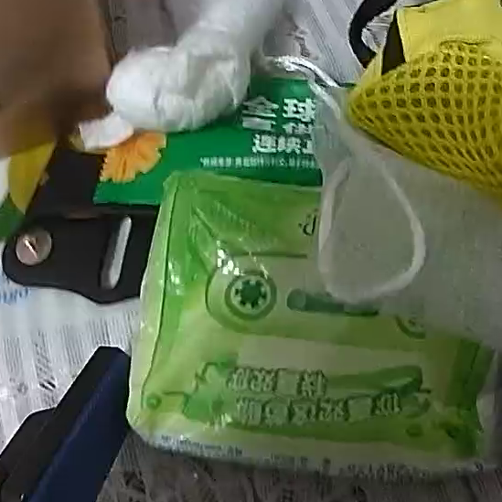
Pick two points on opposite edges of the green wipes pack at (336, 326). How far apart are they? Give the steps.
Physical span ≈ 6.3 cm
Opposite edges: (142, 305), (478, 343)
Span in pixels = √((478 - 142)² + (343 - 305)²) = 338 px
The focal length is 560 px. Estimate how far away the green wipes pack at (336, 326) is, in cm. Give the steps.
Distance = focal length × physical span / span in pixels = 560 × 6.3 / 338 = 10.4 cm
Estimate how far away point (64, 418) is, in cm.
8.4
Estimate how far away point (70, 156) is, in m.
0.144
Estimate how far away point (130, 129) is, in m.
0.136
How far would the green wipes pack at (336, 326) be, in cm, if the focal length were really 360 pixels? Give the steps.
Distance = focal length × physical span / span in pixels = 360 × 6.3 / 338 = 6.7 cm
